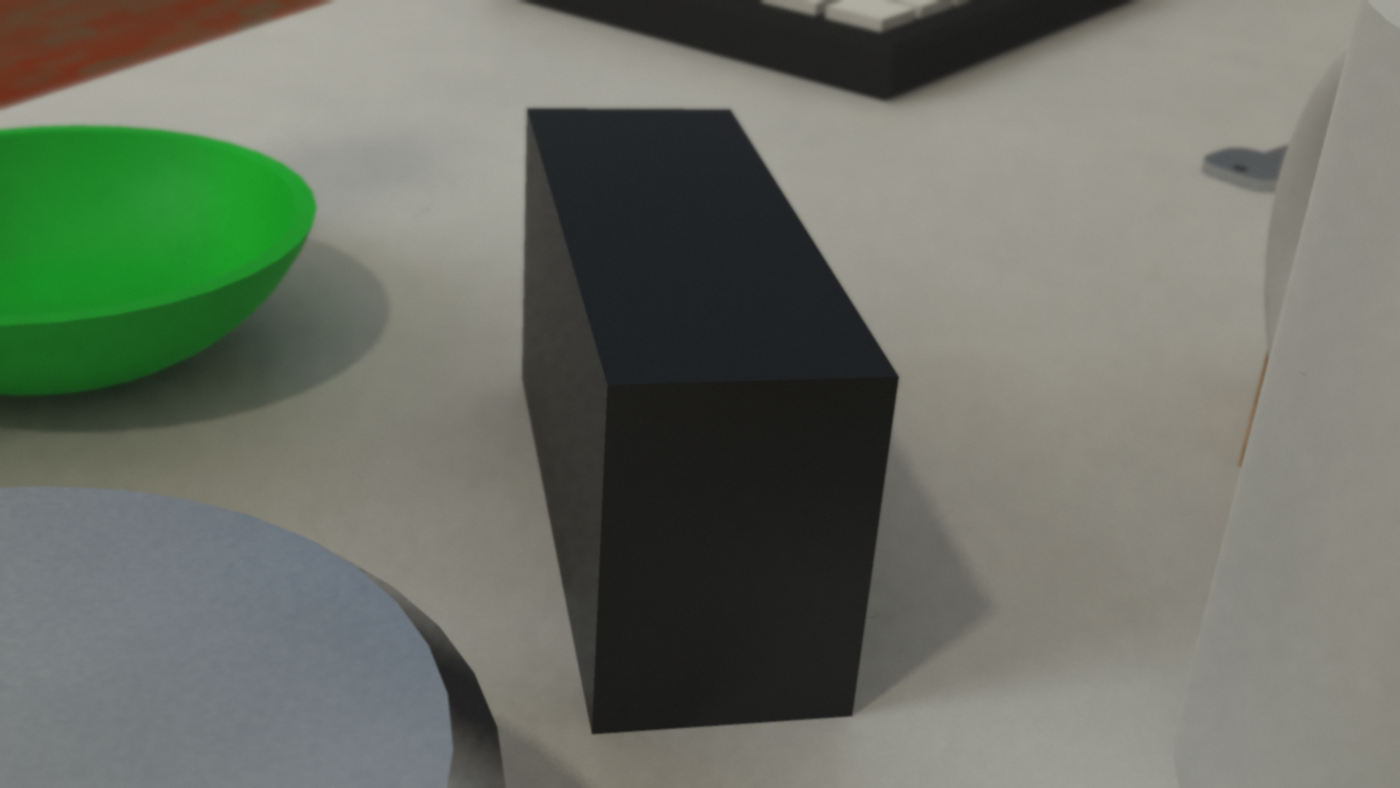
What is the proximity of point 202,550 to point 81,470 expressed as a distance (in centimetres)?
8.6

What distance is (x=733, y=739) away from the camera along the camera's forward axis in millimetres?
181

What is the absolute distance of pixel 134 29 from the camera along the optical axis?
2921mm

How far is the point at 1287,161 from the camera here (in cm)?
21.3

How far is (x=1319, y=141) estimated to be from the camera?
0.678 feet

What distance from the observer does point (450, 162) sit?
0.336 m

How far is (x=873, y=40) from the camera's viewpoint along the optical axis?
388 mm

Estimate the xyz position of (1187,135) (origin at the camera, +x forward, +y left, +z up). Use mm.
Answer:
(385, -114, 61)

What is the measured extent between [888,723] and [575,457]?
47 mm

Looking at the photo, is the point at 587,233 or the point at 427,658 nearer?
the point at 427,658

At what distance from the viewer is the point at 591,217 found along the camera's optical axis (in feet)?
0.651

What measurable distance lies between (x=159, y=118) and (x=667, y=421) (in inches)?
8.83

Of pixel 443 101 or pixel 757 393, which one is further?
pixel 443 101

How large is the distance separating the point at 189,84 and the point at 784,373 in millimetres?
248

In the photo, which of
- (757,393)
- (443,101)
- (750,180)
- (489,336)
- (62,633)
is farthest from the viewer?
(443,101)

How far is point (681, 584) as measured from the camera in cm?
17.3

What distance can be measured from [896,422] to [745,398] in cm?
8.9

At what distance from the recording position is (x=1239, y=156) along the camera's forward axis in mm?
364

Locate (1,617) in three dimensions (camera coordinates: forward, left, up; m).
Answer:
(0.135, 0.057, -0.018)

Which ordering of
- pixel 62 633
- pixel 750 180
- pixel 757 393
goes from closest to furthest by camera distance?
pixel 62 633 < pixel 757 393 < pixel 750 180

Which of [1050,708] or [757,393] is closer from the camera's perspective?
[757,393]

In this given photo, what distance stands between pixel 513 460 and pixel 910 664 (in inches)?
2.63

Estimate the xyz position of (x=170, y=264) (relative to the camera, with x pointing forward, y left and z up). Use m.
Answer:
(0.271, 0.087, 0.021)
